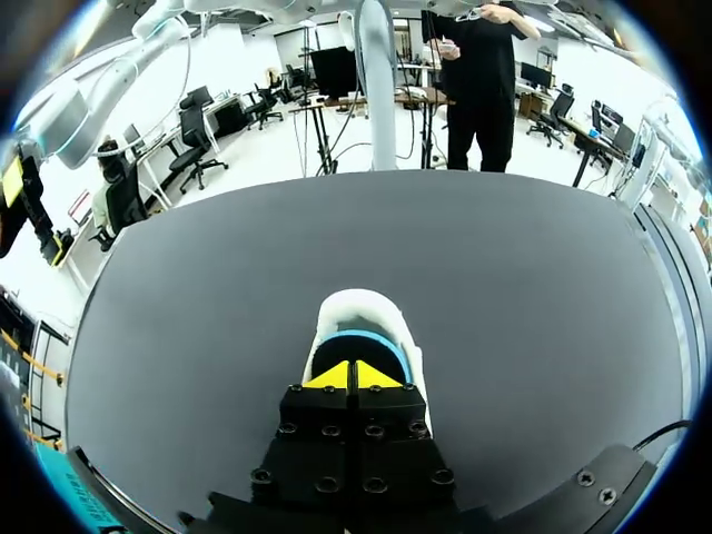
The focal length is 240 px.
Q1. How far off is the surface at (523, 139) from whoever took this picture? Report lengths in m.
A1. Approximately 2.238 m

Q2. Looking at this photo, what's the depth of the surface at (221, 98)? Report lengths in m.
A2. Approximately 2.932 m

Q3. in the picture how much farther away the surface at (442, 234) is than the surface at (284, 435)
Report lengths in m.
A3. Approximately 0.237 m

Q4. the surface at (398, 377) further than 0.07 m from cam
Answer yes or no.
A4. Yes

